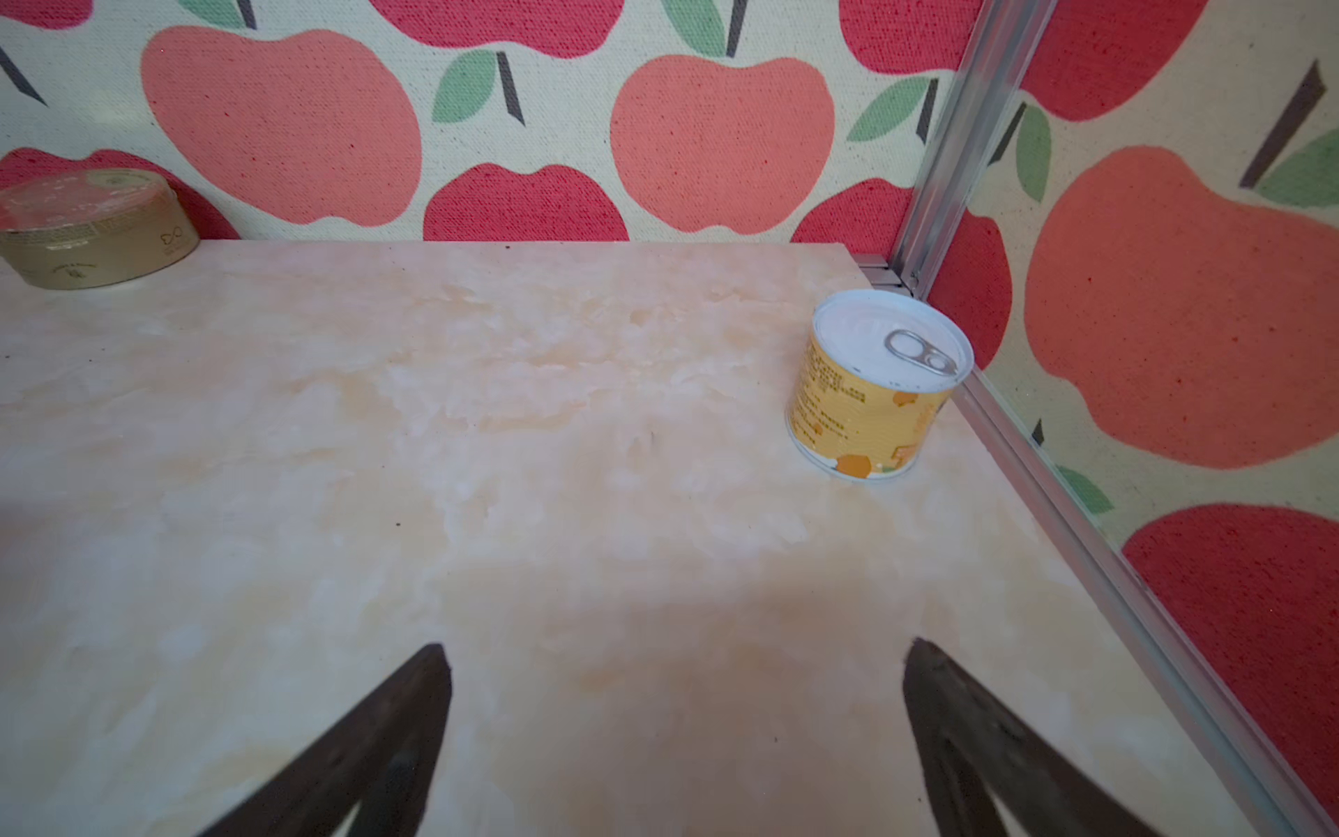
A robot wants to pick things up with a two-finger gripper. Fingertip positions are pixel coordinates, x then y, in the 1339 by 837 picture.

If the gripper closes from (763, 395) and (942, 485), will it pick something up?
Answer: No

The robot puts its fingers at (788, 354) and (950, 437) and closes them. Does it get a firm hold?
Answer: Yes

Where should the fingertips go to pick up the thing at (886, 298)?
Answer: [[791, 352], [957, 419]]

